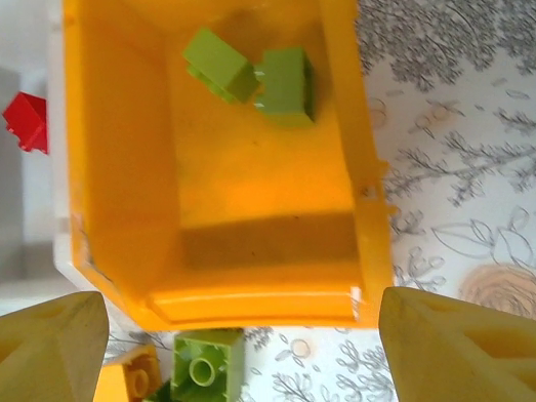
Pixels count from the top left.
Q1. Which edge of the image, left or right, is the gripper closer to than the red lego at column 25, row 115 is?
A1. Right

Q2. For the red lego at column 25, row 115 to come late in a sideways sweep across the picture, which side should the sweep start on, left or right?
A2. Right

